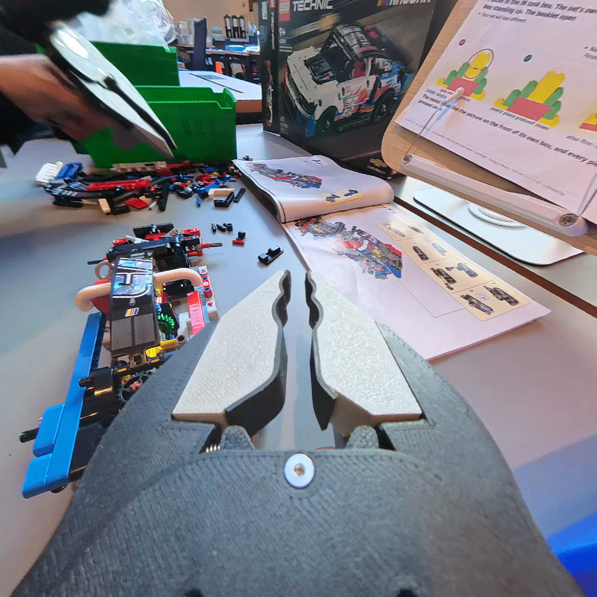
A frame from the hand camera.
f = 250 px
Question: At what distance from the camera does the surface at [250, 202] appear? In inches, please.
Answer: Maybe 15.8 inches.

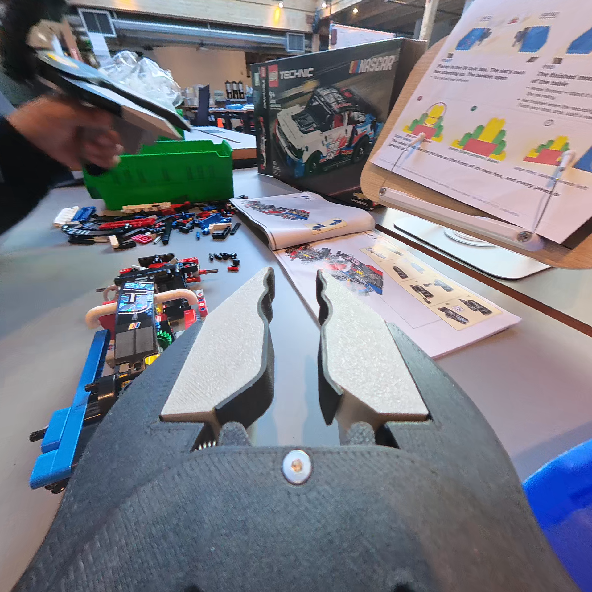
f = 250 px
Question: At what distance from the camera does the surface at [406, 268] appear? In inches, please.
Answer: Maybe 13.5 inches.

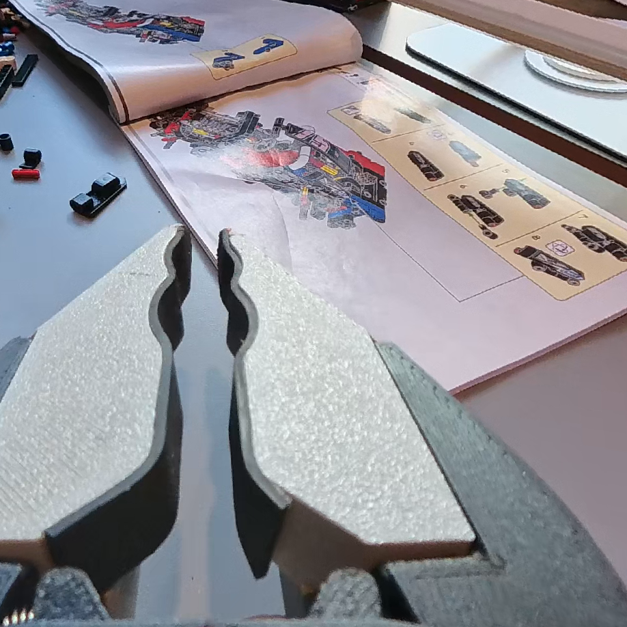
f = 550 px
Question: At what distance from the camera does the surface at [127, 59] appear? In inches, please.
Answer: Maybe 13.3 inches.

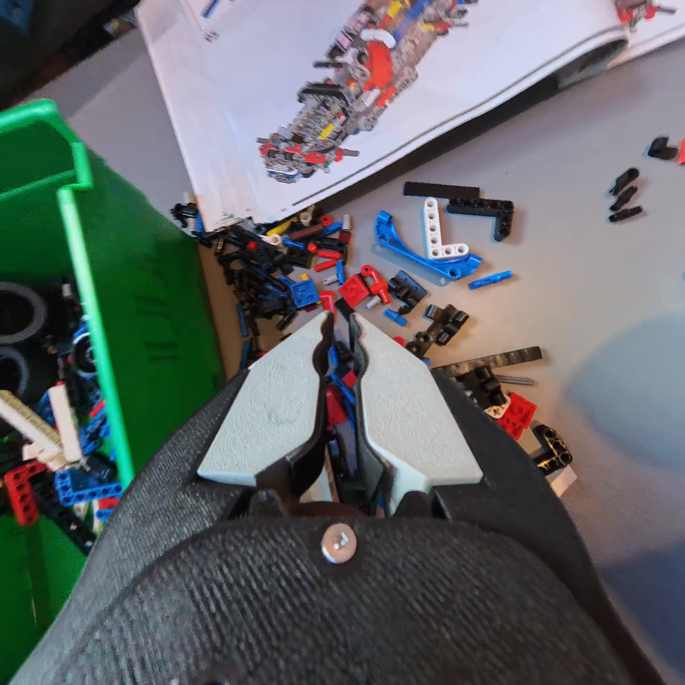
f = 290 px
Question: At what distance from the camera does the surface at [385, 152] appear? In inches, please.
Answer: Maybe 6.9 inches.

